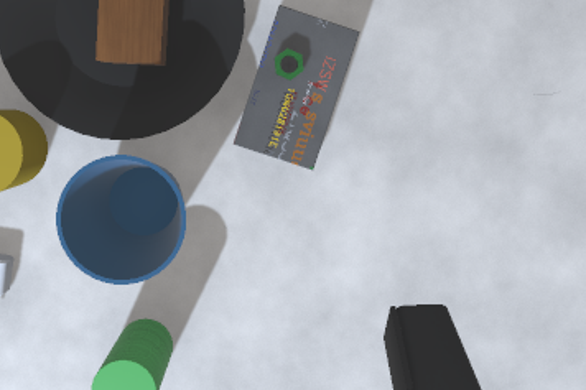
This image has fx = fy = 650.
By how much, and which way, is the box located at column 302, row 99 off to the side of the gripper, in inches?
Right: 2.3 inches.
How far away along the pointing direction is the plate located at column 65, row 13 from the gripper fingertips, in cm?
35.7 centimetres.
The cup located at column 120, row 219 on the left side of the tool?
Yes.
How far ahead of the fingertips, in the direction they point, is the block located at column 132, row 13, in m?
0.333 metres.
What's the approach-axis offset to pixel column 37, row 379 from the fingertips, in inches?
7.3 inches.
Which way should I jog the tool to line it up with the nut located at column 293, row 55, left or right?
Right.
